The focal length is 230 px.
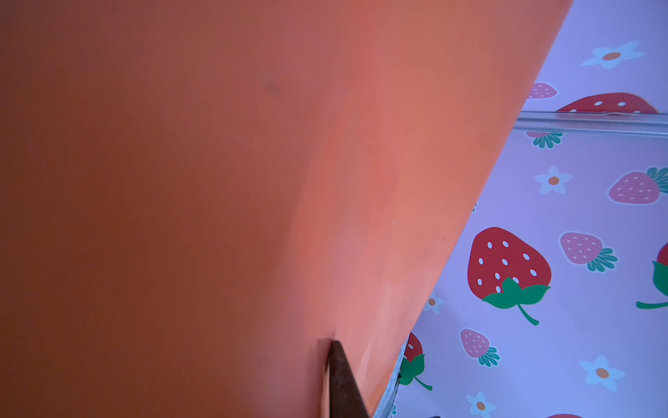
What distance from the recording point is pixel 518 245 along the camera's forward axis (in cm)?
57.8

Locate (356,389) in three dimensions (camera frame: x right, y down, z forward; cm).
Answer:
(0.9, 4.6, 6.8)

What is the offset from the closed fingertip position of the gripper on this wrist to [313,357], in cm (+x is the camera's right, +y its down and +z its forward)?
(-0.4, 0.5, 0.7)

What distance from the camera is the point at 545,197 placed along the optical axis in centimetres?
55.5

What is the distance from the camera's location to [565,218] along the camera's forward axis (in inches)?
21.06

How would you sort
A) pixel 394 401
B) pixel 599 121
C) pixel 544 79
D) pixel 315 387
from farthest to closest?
pixel 394 401
pixel 599 121
pixel 544 79
pixel 315 387

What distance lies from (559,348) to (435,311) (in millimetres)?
259

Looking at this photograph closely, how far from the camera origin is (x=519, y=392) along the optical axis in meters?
0.560

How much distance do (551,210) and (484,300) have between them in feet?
0.829

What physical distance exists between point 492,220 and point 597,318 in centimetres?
26.7

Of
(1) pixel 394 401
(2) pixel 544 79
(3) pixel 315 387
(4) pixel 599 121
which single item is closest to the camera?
(3) pixel 315 387

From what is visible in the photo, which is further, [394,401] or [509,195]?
[394,401]

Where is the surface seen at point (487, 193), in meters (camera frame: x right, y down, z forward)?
(0.434, -0.064, 0.619)

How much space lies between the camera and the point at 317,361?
0.100 meters

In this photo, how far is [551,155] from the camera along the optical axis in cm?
55.4

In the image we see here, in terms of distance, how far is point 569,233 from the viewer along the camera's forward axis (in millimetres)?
530

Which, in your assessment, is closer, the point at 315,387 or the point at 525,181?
the point at 315,387

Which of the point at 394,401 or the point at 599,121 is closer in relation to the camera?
the point at 599,121

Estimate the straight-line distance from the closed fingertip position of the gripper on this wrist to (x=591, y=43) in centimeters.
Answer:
55.1

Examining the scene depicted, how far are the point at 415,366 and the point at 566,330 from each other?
36.7 cm

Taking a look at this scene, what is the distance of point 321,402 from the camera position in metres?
0.083

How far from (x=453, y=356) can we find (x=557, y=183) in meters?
0.482

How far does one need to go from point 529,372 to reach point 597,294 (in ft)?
0.729

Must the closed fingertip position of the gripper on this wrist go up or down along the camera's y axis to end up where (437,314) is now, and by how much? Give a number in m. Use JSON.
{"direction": "down", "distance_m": 0.205}

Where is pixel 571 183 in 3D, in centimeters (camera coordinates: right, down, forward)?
(56.5, -7.6, 53.3)

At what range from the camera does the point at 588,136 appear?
0.522 meters
